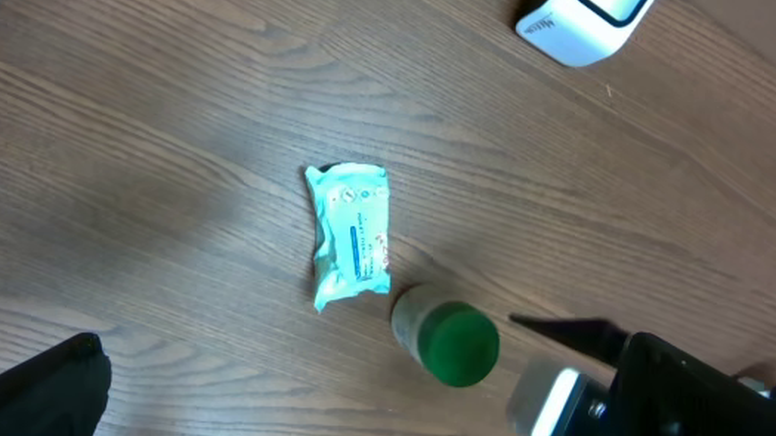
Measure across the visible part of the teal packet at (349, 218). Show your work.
Real size ≈ 11.8 cm
Endpoints: (345, 163), (356, 294)
Size in the image = √((356 − 345)² + (294 − 163)²) = 131 px
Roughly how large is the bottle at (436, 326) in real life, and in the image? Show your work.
Real size ≈ 10.0 cm
Endpoints: (400, 296), (490, 371)
Size in the image = √((490 − 400)² + (371 − 296)²) = 117 px
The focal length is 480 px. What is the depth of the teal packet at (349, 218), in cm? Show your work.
Depth = focal length × real size / size in the image = 480 × 11.8 / 131 = 43.2 cm
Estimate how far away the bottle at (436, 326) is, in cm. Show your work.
Depth = focal length × real size / size in the image = 480 × 10.0 / 117 = 41.0 cm
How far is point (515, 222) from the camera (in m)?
0.50
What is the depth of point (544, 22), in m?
0.45
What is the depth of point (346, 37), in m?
0.43
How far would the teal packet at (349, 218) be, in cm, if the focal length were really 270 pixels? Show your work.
Depth = focal length × real size / size in the image = 270 × 11.8 / 131 = 24.3 cm
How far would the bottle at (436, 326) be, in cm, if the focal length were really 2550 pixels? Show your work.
Depth = focal length × real size / size in the image = 2550 × 10.0 / 117 = 217.9 cm
